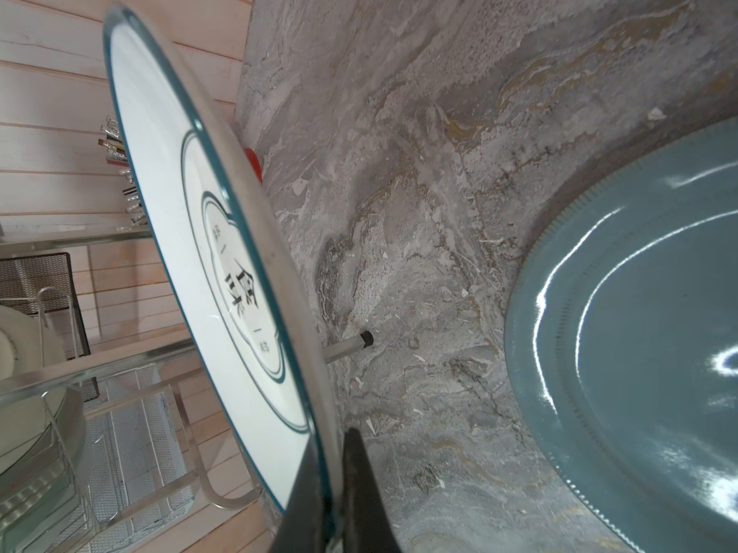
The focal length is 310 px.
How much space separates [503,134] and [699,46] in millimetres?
87

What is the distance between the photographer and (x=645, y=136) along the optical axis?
7.08 inches

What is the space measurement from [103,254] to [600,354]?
0.761 meters

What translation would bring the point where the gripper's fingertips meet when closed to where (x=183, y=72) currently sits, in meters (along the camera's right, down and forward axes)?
(-0.027, -0.090, -0.033)

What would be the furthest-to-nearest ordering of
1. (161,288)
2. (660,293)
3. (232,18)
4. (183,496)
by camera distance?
1. (161,288)
2. (183,496)
3. (232,18)
4. (660,293)

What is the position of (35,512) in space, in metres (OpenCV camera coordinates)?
(-0.285, 0.190, 0.233)

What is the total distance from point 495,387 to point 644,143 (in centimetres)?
17.5

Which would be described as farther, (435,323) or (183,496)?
(183,496)

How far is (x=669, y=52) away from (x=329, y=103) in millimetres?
263

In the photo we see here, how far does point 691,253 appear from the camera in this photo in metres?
0.169

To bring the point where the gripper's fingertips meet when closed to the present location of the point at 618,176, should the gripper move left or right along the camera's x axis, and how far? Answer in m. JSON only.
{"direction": "right", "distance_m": 0.137}

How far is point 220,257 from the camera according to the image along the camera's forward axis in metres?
0.147

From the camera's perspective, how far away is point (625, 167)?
6.66 inches

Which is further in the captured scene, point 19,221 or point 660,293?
point 19,221

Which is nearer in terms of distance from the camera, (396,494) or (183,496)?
(396,494)

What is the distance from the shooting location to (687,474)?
0.187 m

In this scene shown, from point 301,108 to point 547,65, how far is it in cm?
26.4

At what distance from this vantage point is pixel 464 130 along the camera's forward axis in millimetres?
242

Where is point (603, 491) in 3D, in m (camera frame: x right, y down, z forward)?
(0.138, 0.120, 0.206)

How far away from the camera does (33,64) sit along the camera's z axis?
0.331 m

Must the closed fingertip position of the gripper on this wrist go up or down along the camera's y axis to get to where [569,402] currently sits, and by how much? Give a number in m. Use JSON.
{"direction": "down", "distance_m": 0.025}

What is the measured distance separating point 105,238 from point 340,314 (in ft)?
0.908

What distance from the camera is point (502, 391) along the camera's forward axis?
25.8 cm

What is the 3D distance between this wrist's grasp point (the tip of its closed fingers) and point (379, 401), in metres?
0.280

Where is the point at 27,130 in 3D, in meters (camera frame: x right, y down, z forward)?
(-0.470, -0.190, 0.366)

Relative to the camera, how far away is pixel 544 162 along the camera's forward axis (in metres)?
0.212

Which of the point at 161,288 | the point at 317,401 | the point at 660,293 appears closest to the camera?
the point at 317,401
